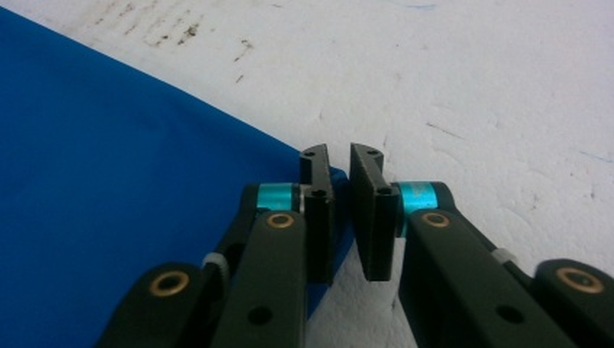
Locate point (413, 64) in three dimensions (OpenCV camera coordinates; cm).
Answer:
(4.7, -4.8, 13.9)

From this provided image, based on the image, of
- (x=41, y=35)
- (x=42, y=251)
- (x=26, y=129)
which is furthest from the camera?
(x=41, y=35)

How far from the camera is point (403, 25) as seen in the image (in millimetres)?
151

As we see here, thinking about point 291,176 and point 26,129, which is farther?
point 26,129

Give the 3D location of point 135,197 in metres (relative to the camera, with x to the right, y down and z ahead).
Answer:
(-0.056, 0.008, 0.103)

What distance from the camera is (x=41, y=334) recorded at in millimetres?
99

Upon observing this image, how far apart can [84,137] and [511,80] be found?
0.594 ft

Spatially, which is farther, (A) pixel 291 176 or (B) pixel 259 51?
(B) pixel 259 51

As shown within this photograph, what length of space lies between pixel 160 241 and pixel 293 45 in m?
0.105

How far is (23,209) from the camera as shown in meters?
0.118

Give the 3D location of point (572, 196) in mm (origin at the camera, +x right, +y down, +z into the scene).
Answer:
(91, 8, 107)

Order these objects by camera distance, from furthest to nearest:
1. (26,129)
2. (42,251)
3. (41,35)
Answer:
1. (41,35)
2. (26,129)
3. (42,251)

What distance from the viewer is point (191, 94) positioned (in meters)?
0.140

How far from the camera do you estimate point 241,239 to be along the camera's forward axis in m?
0.073

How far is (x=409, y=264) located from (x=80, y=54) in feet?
0.576

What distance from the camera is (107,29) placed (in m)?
0.165

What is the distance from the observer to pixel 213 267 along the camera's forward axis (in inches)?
2.45

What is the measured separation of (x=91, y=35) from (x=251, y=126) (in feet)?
0.371

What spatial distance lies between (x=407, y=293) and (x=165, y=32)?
0.164 meters

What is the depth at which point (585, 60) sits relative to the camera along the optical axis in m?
0.133

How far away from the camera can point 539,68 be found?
0.133 m

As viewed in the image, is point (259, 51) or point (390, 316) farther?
point (259, 51)

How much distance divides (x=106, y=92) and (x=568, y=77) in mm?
199
